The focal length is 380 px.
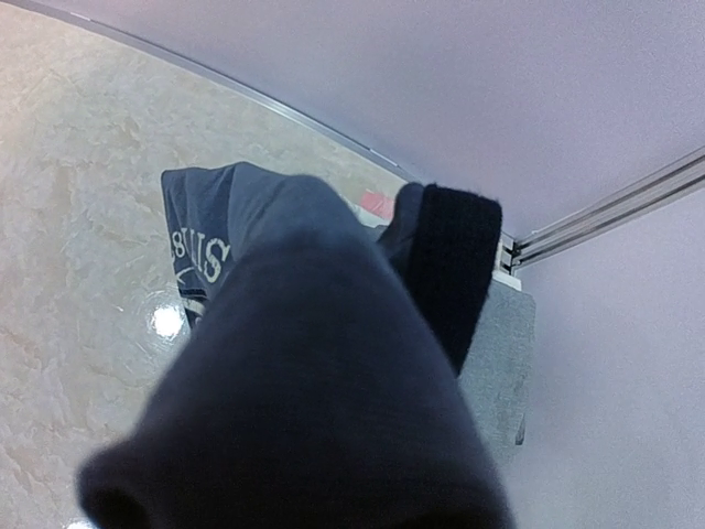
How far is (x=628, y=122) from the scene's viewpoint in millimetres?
316

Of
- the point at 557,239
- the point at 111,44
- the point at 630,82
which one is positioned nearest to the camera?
the point at 630,82

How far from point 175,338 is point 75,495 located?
0.193 m

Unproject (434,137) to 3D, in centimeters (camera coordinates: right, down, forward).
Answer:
(10.0, -15.7, 44.6)

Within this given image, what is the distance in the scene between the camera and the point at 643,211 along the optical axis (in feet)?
1.258

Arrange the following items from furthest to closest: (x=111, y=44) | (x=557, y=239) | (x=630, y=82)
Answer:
(x=557, y=239) > (x=111, y=44) > (x=630, y=82)

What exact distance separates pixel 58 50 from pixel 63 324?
0.374 meters

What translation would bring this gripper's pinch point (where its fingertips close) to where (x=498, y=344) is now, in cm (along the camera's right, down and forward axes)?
(15.1, 3.3, 28.0)

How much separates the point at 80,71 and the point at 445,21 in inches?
17.43

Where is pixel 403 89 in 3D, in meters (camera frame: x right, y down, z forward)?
(0.056, -0.197, 0.395)

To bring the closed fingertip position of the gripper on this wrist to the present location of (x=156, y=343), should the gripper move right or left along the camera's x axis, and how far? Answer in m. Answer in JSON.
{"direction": "left", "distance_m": 0.188}

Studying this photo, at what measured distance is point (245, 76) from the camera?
1.430 ft

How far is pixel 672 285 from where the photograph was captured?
31.1cm

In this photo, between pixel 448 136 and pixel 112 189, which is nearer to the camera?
pixel 112 189

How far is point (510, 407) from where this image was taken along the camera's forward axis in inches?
14.43

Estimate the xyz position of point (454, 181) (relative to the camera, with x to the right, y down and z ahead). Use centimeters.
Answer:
(13.9, -11.3, 50.2)

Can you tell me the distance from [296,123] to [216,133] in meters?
0.104

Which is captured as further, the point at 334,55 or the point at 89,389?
the point at 334,55

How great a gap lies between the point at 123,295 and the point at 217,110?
24.4 cm

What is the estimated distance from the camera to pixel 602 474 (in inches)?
11.18

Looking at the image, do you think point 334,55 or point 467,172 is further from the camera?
point 467,172

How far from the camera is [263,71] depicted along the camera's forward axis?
42.1 cm

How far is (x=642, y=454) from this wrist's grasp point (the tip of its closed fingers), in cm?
34.6

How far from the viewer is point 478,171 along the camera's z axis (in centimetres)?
47.1

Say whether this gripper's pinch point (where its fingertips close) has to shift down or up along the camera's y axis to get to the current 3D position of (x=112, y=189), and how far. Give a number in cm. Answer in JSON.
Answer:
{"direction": "up", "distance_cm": 13.1}

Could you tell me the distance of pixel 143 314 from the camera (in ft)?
1.048

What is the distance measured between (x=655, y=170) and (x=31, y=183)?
72.6 centimetres
